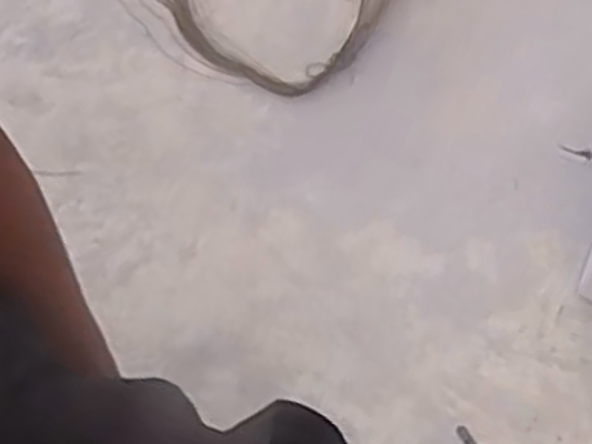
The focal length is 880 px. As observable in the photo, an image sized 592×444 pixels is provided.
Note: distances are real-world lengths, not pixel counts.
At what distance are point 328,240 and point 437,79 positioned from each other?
0.273 metres

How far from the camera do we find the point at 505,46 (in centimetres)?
114.4

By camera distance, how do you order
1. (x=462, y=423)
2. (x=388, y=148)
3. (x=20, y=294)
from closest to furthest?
(x=20, y=294), (x=462, y=423), (x=388, y=148)

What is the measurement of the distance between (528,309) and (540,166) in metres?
0.187

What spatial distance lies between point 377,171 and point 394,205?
4.9 centimetres

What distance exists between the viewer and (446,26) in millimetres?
1149

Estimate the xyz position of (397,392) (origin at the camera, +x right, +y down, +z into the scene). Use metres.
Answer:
(0.099, 0.166, 0.876)

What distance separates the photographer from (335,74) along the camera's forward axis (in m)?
1.074

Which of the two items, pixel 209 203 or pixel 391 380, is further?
pixel 209 203

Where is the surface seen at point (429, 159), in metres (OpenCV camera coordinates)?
(0.157, -0.074, 1.030)

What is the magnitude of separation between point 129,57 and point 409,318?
17.82 inches

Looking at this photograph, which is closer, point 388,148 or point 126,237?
point 126,237

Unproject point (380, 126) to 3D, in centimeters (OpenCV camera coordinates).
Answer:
(10.1, -11.4, 104.7)

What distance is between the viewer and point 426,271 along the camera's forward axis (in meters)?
0.960

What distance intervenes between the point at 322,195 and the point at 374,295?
0.135 m

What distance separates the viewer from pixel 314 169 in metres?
1.015

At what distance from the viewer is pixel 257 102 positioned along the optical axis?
3.442 feet

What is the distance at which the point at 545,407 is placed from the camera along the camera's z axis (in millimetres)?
868

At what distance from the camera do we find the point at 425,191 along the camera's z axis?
3.313 feet

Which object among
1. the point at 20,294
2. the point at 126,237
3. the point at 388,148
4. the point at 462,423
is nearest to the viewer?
the point at 20,294

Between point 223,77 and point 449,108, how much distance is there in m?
0.277

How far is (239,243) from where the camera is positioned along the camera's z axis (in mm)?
962

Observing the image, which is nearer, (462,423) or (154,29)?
(462,423)
